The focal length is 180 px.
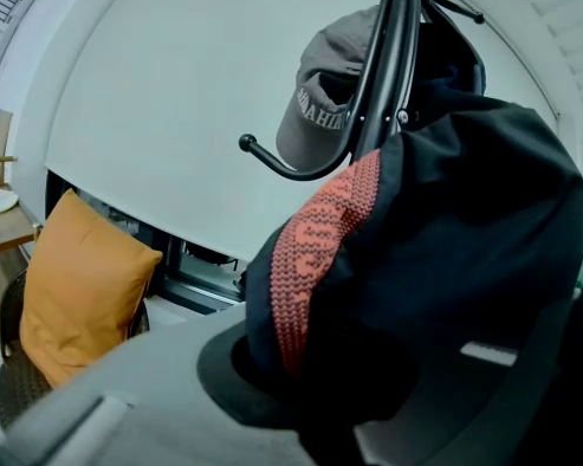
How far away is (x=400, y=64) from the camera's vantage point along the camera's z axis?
0.11 m

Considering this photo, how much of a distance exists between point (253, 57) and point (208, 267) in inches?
42.25

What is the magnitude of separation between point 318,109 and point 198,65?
591 millimetres

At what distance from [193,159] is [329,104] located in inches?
18.98

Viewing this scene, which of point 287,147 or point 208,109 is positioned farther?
point 208,109

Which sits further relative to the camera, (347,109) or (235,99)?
(235,99)

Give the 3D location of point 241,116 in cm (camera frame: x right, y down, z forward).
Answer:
(-15.4, -34.5, 45.8)

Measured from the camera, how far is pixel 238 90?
0.44 meters

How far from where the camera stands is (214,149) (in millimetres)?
480

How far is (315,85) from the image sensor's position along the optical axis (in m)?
0.15

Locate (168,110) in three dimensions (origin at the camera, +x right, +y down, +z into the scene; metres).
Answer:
(-0.414, -0.388, 0.441)

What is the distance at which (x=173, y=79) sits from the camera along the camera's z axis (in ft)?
1.36

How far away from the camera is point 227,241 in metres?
0.55

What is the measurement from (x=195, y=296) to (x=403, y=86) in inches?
36.27

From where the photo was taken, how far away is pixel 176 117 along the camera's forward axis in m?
0.45

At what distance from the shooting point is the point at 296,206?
1.739ft

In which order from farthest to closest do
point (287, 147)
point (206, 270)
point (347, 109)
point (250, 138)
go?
point (206, 270)
point (287, 147)
point (250, 138)
point (347, 109)

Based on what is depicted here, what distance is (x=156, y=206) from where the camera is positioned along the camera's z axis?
1.690 ft

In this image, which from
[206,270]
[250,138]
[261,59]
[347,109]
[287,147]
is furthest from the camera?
[206,270]

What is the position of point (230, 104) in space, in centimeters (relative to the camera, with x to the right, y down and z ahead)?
(-19.4, -38.5, 44.7)

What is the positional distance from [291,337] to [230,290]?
2.946 feet

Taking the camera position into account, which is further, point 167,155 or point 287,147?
point 167,155

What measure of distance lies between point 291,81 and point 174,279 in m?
0.96
